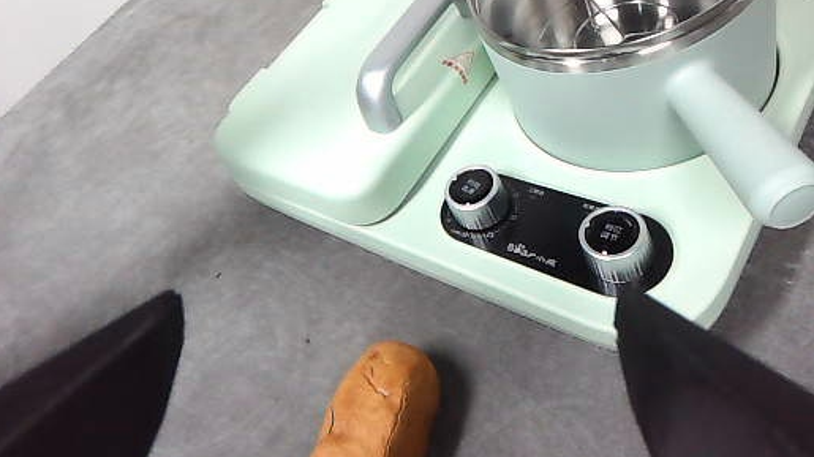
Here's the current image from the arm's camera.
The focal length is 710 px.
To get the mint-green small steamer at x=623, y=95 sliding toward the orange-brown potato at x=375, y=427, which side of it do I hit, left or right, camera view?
Right
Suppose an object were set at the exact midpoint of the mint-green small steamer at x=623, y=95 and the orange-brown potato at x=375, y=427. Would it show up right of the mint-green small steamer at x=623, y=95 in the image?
No
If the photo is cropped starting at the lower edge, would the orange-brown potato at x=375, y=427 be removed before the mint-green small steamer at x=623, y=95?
Yes
